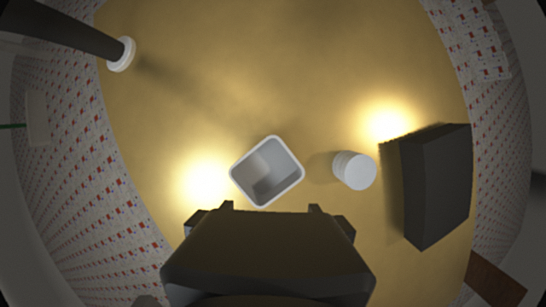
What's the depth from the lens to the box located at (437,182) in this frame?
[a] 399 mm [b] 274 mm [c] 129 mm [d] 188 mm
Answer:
b
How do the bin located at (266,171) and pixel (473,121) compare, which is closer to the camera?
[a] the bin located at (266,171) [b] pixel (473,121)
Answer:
a
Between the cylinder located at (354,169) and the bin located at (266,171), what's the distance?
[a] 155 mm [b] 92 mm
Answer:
a
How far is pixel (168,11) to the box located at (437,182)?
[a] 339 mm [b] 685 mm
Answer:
b
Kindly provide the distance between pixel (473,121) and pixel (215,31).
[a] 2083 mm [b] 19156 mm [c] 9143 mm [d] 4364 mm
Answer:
a
